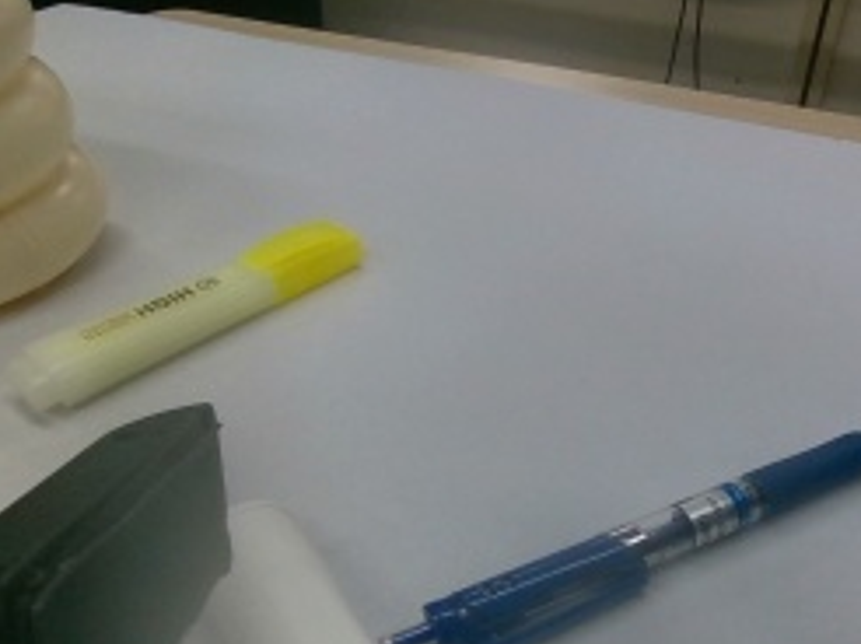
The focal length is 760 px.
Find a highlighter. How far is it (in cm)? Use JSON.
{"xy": [110, 348], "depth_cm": 22.7}
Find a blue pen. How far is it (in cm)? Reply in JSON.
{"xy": [512, 610], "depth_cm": 16.2}
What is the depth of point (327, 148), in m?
0.37
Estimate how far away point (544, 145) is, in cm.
37.8
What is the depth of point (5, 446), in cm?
21.1
